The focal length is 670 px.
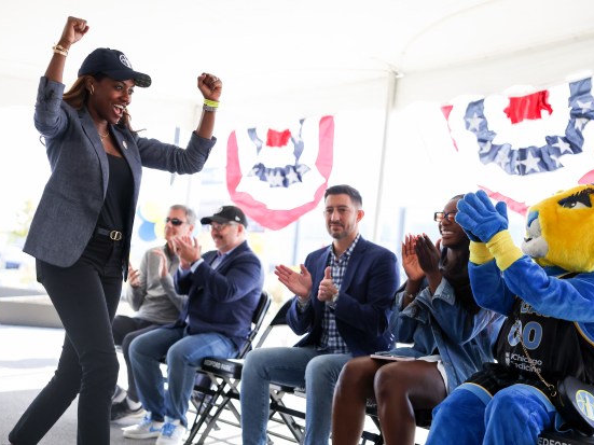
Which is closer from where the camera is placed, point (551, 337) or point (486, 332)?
point (551, 337)

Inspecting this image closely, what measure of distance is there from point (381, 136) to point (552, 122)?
3.93ft

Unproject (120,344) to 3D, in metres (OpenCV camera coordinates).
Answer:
(-1.23, 0.85, 4.62)

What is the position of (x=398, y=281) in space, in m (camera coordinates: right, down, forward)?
(0.50, 0.29, 3.32)

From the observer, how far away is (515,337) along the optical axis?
7.13ft

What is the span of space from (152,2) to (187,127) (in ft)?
5.70

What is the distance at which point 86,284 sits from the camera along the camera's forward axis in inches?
93.6

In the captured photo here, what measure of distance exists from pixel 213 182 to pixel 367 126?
12.6 feet

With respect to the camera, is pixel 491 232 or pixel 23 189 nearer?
pixel 491 232

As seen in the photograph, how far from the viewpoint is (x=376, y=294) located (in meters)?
3.28

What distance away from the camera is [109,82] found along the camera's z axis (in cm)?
257

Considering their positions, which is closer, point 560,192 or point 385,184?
point 560,192

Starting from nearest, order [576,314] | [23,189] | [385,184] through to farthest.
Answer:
[576,314]
[385,184]
[23,189]

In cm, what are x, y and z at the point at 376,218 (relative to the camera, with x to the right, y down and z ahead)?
(58, -3, 486)

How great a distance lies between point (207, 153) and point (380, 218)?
213cm

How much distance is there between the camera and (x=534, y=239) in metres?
2.20

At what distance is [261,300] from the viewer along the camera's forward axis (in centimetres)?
416

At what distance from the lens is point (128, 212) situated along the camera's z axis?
2599mm

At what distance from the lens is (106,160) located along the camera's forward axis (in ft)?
8.19

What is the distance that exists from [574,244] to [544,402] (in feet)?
1.61

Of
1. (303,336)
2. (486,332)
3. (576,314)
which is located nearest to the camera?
(576,314)

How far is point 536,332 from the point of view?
6.94 ft

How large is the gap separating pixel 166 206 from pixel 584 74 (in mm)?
5420
